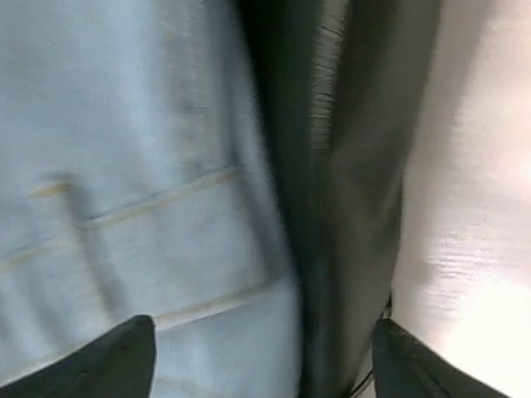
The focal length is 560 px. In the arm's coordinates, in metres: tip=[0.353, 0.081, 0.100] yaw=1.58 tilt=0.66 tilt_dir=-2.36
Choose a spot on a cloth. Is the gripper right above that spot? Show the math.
Cloth: at (41, 166)
Where the gripper would land: (313, 283)
Error right in the image ≈ -0.106 m
Error up in the image ≈ 0.026 m
Image right, in the arm's axes = (cos(yaw), sin(yaw)) = (cos(1.58), sin(1.58)) = (-0.009, 1.000)
Image up, in the arm's axes = (-sin(yaw), cos(yaw)) = (-1.000, -0.009)
Move = error right × image right + error up × image up = -0.106 × (-0.009, 1.000) + 0.026 × (-1.000, -0.009) = (-0.025, -0.106) m
Target = tip + move = (0.353, 0.081) + (-0.025, -0.106) = (0.328, -0.025) m
Length of the move = √((-0.025)² + (-0.106)²) = 0.109 m
Lined up (within 0.02 m)? 0.109 ≥ 0.02, so no
